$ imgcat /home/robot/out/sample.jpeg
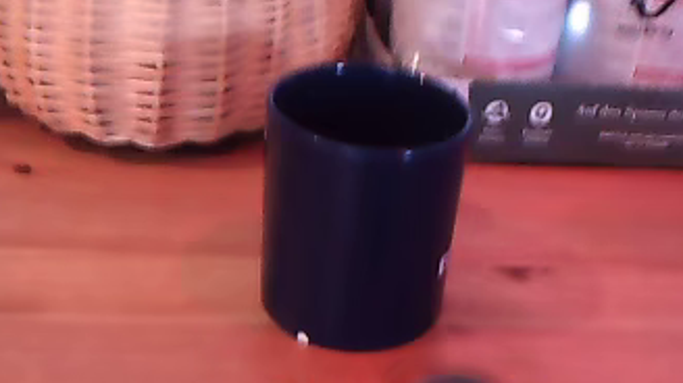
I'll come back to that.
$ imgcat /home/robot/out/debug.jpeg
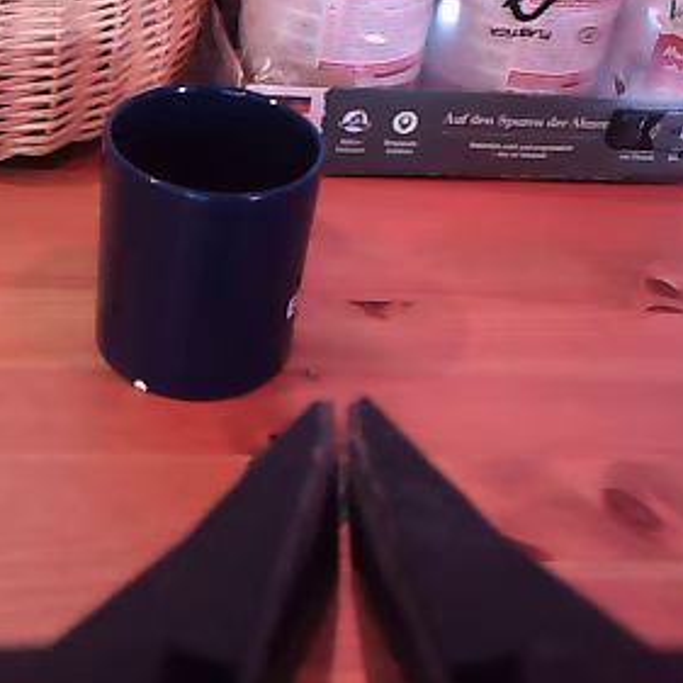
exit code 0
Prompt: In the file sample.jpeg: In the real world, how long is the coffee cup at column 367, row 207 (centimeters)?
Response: I'd put the coffee cup at column 367, row 207 at 12.2 centimetres.

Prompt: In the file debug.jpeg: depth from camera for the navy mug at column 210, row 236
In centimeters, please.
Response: Depth: 38.2 centimetres.

